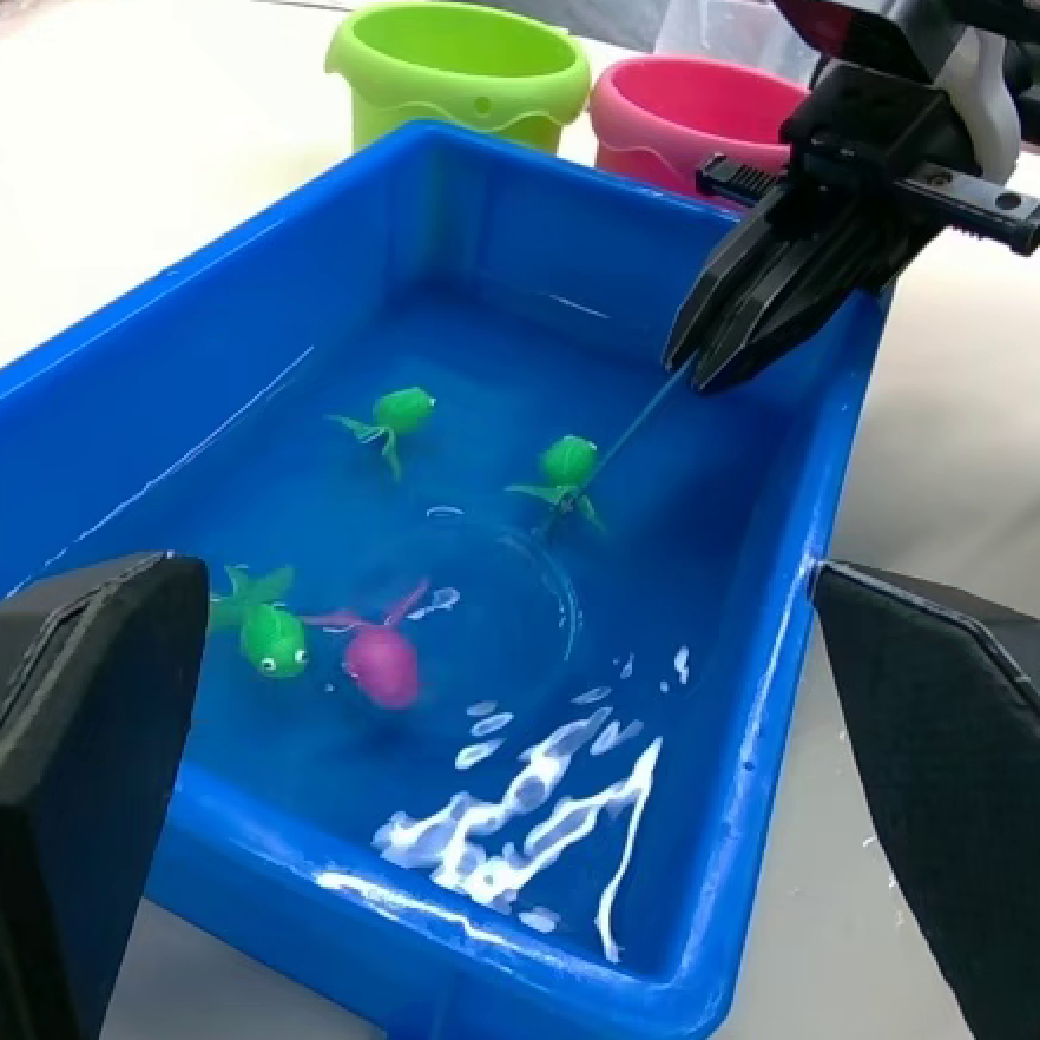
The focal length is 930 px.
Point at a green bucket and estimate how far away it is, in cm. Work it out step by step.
Location: (510, 95)
Endpoints: (340, 73), (587, 79)
Apparent size = sqrt((587 - 340)**2 + (79 - 73)**2) = 247 px
Actual size ~ 10.7 cm
Depth = focal length * actual size / apparent size = 930 * 10.7 / 247 = 40.3 cm
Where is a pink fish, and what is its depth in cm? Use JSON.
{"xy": [380, 659], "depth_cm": 22.4}
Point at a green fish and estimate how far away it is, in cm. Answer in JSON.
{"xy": [402, 411], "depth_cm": 30.0}
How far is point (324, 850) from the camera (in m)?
0.137
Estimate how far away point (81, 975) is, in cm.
6.6
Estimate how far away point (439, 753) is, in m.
0.216
